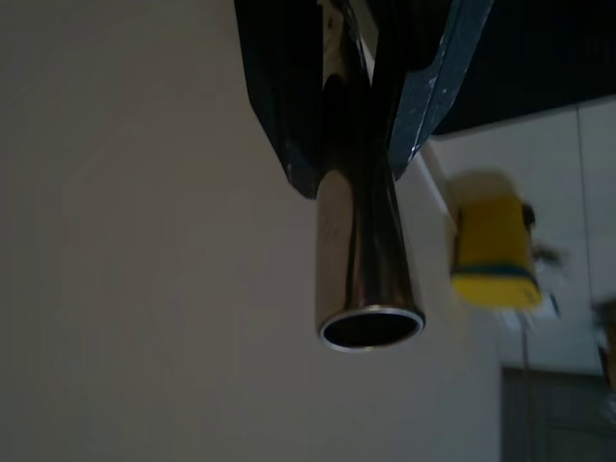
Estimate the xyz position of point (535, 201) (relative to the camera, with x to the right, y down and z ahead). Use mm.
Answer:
(596, -93, 984)

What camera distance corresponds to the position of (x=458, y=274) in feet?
3.16

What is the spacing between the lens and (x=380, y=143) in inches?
2.84

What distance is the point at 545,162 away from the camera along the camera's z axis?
878mm

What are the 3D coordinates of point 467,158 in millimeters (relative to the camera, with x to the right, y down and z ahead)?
(389, -191, 920)

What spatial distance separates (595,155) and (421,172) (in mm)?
383

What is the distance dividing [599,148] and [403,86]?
1.00 metres

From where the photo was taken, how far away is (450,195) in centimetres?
101.9

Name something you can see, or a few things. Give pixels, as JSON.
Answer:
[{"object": "shiny metal broom handle", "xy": [366, 279]}]

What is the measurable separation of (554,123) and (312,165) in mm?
926

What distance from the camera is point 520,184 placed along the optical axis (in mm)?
947

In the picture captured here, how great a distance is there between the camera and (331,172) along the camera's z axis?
2.72 inches

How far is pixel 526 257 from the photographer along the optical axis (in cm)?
91.1

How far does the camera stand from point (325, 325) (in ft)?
0.22

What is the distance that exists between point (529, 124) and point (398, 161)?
35.24 inches
